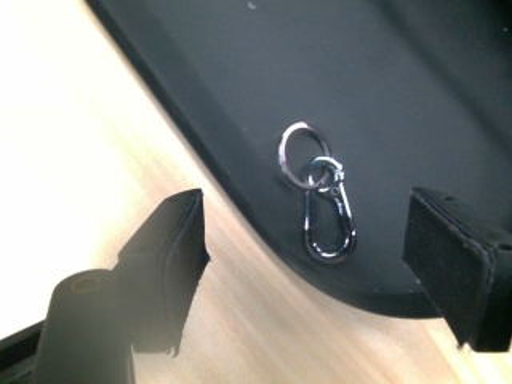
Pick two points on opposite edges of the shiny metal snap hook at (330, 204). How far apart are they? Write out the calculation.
Physical span ≈ 4.9 cm
Opposite edges: (330, 157), (330, 263)
Span in the image = 263 − 157 = 106 px
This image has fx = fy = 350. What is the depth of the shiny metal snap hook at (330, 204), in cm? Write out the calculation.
Depth = focal length × physical span / span in the image = 350 × 4.9 / 106 = 16.2 cm
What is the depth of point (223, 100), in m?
0.163
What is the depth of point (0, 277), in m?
0.164
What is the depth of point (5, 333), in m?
0.164
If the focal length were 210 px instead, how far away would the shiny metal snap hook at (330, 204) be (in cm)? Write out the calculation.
Depth = focal length × physical span / span in the image = 210 × 4.9 / 106 = 9.7 cm
